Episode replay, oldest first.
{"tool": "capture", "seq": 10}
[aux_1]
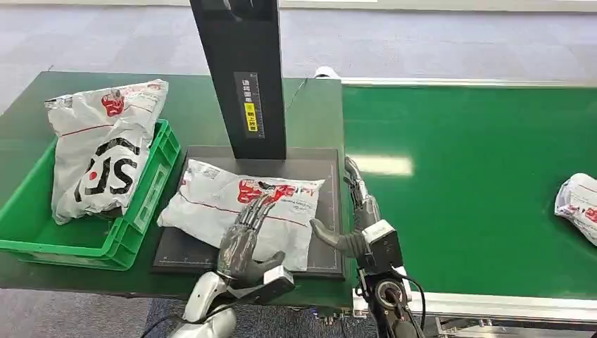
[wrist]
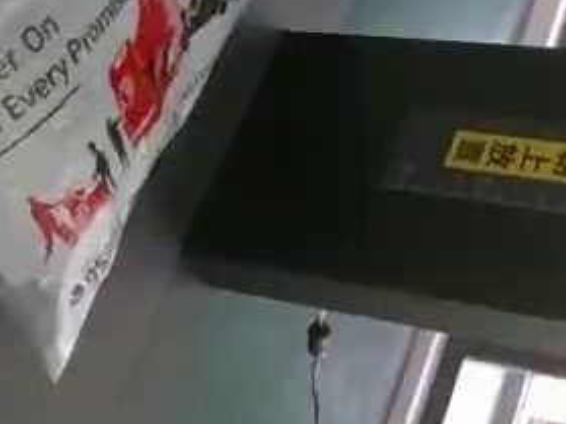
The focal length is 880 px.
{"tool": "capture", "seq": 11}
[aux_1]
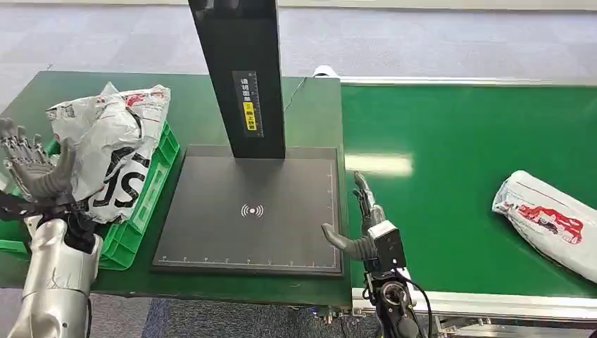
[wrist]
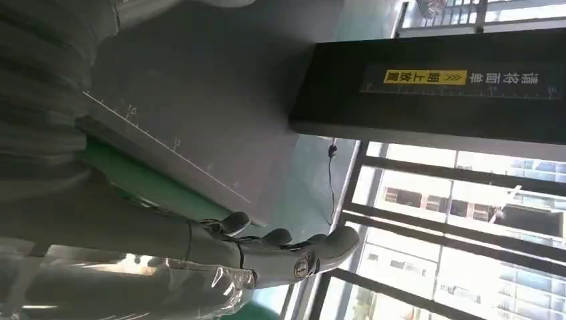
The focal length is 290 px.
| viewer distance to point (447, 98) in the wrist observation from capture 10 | 417 millimetres |
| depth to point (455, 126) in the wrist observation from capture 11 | 300 millimetres |
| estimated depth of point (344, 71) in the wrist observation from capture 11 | 389 millimetres |
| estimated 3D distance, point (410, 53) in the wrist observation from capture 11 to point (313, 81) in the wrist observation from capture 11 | 128 millimetres |
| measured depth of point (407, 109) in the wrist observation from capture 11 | 329 millimetres |
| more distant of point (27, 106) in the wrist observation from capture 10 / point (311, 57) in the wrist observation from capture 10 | point (311, 57) in the wrist observation from capture 10 |
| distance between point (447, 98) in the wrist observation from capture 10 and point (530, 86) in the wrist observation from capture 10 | 39 millimetres |
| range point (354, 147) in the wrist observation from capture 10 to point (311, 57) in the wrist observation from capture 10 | 65 millimetres |
